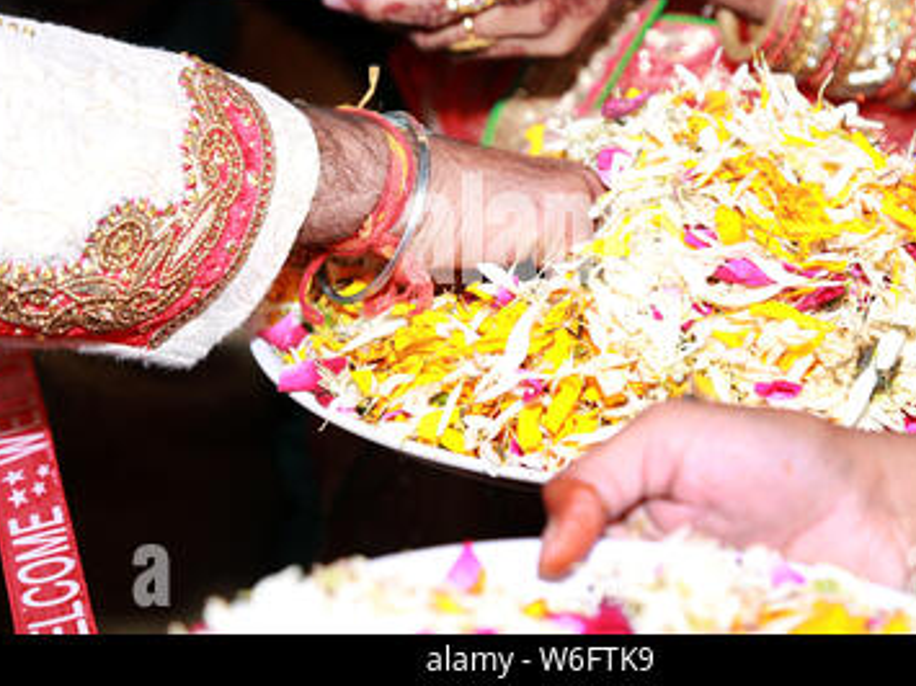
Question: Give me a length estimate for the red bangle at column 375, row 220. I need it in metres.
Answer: 0.078 metres

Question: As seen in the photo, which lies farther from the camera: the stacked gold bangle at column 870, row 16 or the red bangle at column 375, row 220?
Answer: the stacked gold bangle

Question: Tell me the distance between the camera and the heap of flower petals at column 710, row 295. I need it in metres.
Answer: 0.586 metres

